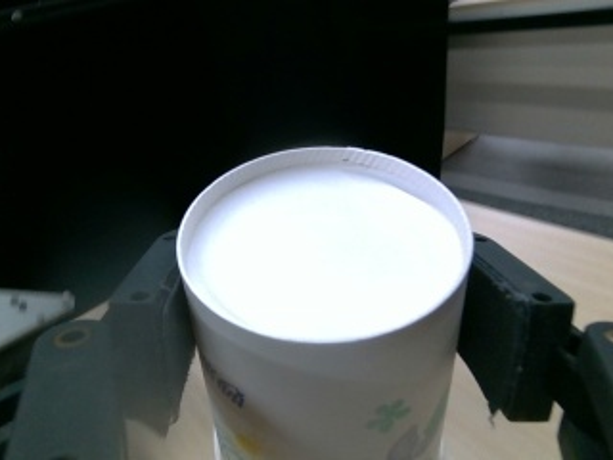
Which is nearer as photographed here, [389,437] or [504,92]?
[389,437]

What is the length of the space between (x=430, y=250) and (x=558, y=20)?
149.1cm

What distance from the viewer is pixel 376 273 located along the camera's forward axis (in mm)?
72

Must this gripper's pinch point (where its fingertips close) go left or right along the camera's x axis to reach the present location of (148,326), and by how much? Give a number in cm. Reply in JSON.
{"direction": "left", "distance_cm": 2.8}

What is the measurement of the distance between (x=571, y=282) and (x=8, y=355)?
1.524ft

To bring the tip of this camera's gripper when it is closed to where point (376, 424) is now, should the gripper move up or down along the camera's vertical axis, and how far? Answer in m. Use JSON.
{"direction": "down", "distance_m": 0.027}

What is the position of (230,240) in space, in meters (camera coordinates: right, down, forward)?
(-0.014, 0.002, 0.078)

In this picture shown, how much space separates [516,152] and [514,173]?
0.223m

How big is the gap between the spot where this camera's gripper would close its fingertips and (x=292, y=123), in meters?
0.936

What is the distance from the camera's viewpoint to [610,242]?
446 millimetres

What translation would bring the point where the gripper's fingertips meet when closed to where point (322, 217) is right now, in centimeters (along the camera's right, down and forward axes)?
(0.1, -0.9, -3.0)

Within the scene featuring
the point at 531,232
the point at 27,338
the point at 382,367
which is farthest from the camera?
the point at 531,232

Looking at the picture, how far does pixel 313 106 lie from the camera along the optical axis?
103.4cm

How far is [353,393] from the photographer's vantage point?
0.066 metres

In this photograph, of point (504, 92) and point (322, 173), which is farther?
point (504, 92)

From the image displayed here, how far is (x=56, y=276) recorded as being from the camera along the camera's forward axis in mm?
756

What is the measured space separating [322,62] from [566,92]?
993 millimetres

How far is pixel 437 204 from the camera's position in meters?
0.081

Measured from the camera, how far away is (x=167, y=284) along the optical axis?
0.237 ft

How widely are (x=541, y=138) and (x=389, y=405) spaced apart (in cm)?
183.8

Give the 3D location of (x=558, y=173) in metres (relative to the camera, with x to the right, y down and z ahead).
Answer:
(1.101, -0.248, 1.883)

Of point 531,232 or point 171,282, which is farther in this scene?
point 531,232

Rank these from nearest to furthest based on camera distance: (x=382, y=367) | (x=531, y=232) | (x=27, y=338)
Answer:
(x=382, y=367), (x=27, y=338), (x=531, y=232)

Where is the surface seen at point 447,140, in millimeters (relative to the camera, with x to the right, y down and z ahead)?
(712, -454, 2159)

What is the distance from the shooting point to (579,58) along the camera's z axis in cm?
141.5

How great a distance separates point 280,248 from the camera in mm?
77
